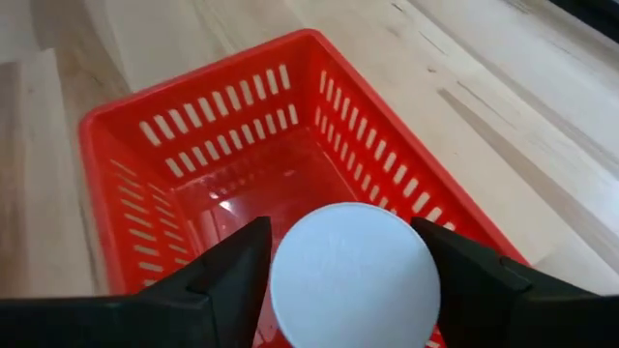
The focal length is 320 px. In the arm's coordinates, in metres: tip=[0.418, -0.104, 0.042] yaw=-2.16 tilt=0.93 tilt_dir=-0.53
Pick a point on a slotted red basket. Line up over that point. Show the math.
Slotted red basket: at (267, 135)
Where the gripper would land: (345, 228)
Offset right in the image ≈ -0.040 m
Offset up in the image ≈ 0.072 m
Image right, in the arm's axes = (cos(yaw), sin(yaw)) = (cos(-2.16), sin(-2.16)) = (-0.556, -0.831)
Image up, in the arm's axes = (-sin(yaw), cos(yaw)) = (0.831, -0.556)
Move = offset right × image right + offset up × image up = -0.040 × (-0.556, -0.831) + 0.072 × (0.831, -0.556) = (0.082, -0.007) m
New position = tip + move = (0.418, -0.104) + (0.082, -0.007) = (0.500, -0.111) m
Distance to move = √(0.082² + (-0.007)²) = 0.082 m
Lined up before the move (within 0.02 m)? 0.082 ≥ 0.02, so no
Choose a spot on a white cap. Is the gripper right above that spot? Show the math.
White cap: at (355, 289)
Where the gripper would land: (345, 228)
Offset right in the image ≈ 0.002 m
Offset up in the image ≈ -0.024 m
Image right, in the arm's axes = (cos(yaw), sin(yaw)) = (cos(-2.16), sin(-2.16)) = (-0.556, -0.831)
Image up, in the arm's axes = (-sin(yaw), cos(yaw)) = (0.831, -0.556)
Move = offset right × image right + offset up × image up = 0.002 × (-0.556, -0.831) + (-0.024) × (0.831, -0.556) = (-0.021, 0.012) m
New position = tip + move = (0.418, -0.104) + (-0.021, 0.012) = (0.397, -0.092) m
Distance to move = √((-0.021)² + 0.012²) = 0.024 m
Lined up (within 0.02 m)? 0.024 ≥ 0.02, so no
